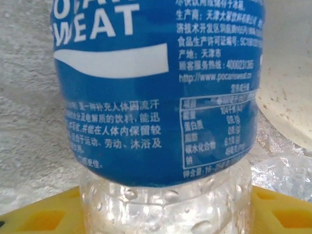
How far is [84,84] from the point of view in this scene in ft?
0.200

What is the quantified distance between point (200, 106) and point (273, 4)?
2.47 inches

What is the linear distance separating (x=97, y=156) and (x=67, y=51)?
2.9 cm

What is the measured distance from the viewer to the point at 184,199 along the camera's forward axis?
0.213 ft

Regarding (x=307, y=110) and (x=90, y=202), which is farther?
(x=307, y=110)

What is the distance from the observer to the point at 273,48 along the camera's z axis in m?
0.097

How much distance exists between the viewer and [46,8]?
0.095 m

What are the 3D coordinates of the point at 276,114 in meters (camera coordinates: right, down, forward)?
(0.066, -0.001, 0.125)

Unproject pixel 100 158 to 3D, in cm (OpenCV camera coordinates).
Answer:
(-1.5, 1.1, 6.2)

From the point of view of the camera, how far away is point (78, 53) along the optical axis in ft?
0.199

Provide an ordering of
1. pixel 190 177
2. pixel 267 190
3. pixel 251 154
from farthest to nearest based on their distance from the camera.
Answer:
pixel 251 154 > pixel 267 190 > pixel 190 177

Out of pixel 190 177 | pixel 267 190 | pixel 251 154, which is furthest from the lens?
pixel 251 154

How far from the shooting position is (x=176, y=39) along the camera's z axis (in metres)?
0.054

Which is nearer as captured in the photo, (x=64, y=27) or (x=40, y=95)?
(x=64, y=27)

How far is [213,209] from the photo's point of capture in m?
0.067

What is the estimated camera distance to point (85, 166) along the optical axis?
0.067 m

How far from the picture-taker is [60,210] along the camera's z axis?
0.237 feet

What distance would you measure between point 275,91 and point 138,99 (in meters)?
0.084

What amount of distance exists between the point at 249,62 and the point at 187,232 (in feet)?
0.165

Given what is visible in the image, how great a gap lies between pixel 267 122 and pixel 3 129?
14.0 centimetres

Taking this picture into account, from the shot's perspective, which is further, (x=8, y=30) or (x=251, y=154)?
(x=251, y=154)

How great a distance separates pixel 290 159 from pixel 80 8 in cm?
15.8

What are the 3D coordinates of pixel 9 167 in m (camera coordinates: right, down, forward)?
(-0.063, 0.021, 0.102)
